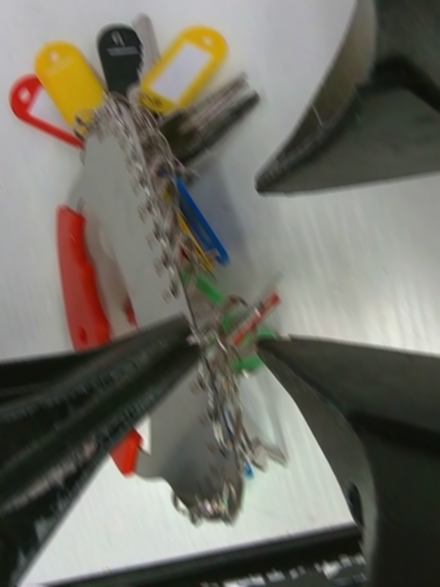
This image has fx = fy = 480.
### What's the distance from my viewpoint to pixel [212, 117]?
20.0 centimetres

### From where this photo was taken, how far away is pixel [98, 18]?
20.4 centimetres

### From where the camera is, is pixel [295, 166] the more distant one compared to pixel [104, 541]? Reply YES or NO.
NO

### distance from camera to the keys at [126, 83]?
20.0 centimetres

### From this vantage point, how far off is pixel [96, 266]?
21.2 centimetres

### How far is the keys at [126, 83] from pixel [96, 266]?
8.2 centimetres

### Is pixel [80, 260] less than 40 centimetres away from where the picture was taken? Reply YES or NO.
YES

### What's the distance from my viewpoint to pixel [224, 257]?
20.4 centimetres

